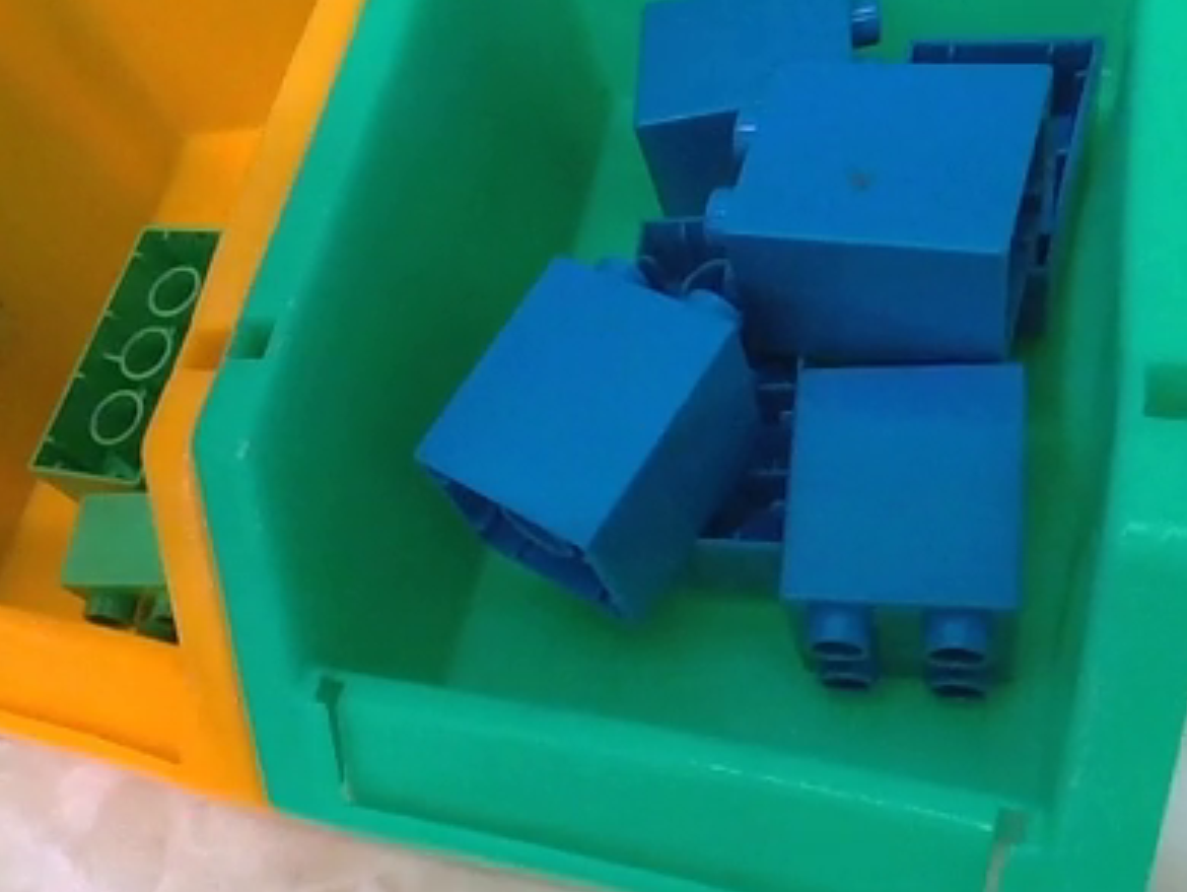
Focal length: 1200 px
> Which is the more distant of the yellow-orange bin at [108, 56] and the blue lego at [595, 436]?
yellow-orange bin
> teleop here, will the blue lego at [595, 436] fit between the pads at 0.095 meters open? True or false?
True
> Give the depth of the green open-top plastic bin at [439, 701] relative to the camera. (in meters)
0.171
